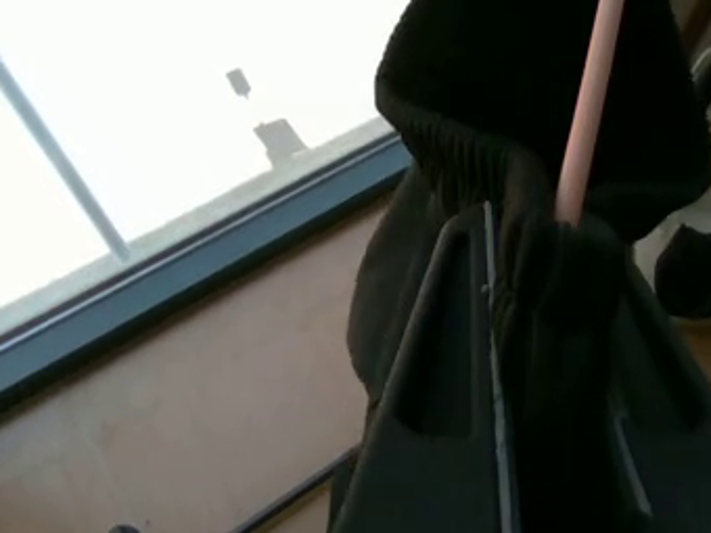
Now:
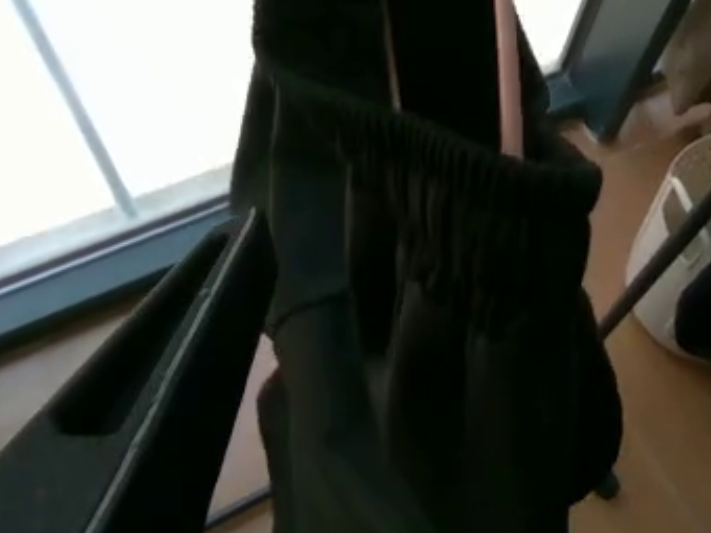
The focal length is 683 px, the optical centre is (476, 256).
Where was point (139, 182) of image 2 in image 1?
[129, 229]
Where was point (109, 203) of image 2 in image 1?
[104, 252]
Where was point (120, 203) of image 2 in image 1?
[114, 249]
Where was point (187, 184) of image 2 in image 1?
[178, 222]
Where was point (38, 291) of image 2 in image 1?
[46, 338]
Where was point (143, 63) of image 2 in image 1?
[119, 108]
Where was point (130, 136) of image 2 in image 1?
[116, 180]
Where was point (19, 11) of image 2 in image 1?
out of view
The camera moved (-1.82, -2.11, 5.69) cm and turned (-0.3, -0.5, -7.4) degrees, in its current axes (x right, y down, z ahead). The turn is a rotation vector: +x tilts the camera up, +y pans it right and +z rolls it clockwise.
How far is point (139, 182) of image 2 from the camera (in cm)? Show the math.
Match in image 1: (129, 229)
Lens distortion: small
Without the rotation = (129, 229) rotated by (0.3, 0.5, 7.4) degrees = (143, 182)
Parallax in x = 143 - 139 = 4 px, too small to triangulate
Depth by eye ≈ 131.8 cm
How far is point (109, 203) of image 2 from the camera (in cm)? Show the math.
Match in image 1: (104, 252)
Lens distortion: small
Without the rotation = (104, 252) rotated by (0.3, 0.5, 7.4) degrees = (115, 201)
Parallax in x = 115 - 109 = 6 px, too small to triangulate
Depth by eye ≈ 131.2 cm
